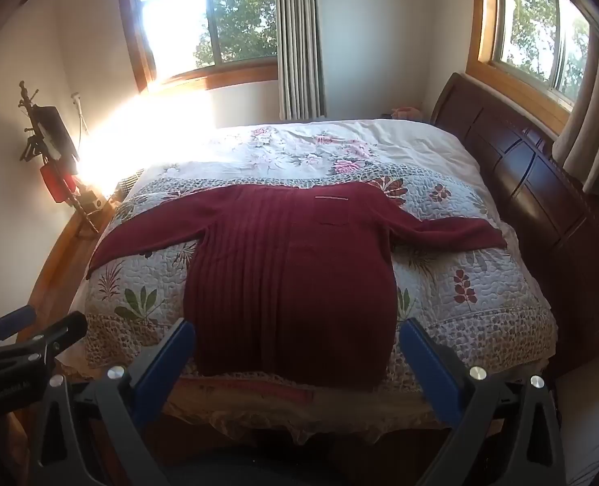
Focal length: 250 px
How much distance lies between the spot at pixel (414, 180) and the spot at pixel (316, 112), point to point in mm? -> approximately 1506 millimetres
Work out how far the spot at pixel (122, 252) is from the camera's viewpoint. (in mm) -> approximately 539 millimetres
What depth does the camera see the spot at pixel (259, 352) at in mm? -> approximately 472 millimetres
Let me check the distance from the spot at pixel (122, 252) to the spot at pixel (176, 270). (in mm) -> approximately 182 millimetres
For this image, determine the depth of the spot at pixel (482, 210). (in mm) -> approximately 644 millimetres
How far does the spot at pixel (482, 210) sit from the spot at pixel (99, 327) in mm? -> approximately 1195 millimetres
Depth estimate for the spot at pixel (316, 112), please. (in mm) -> approximately 1906 millimetres
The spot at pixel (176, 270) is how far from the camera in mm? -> approximately 541 millimetres
